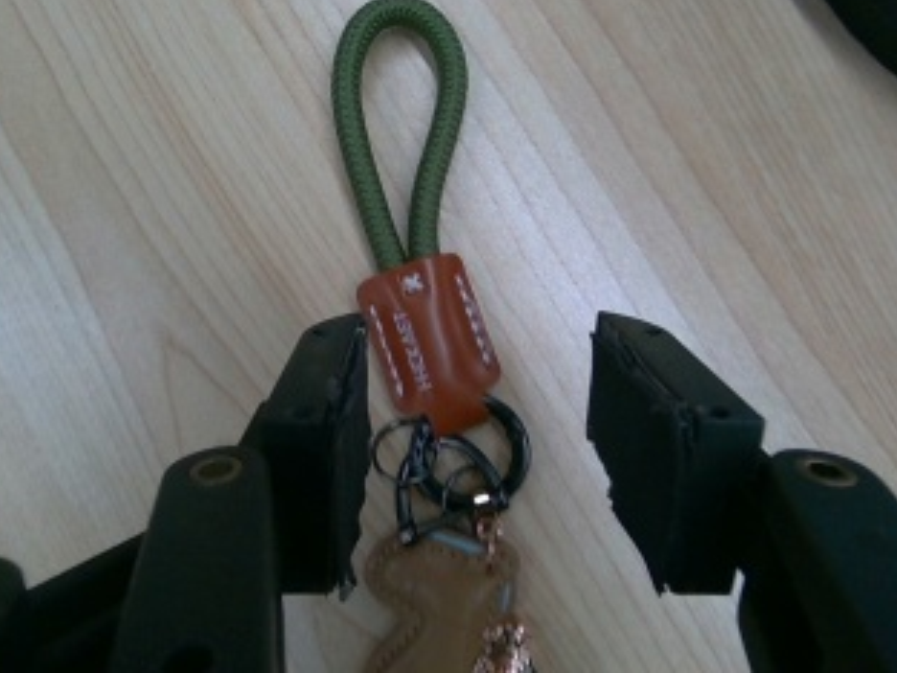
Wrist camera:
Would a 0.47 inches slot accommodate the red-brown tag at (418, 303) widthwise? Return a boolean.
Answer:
false
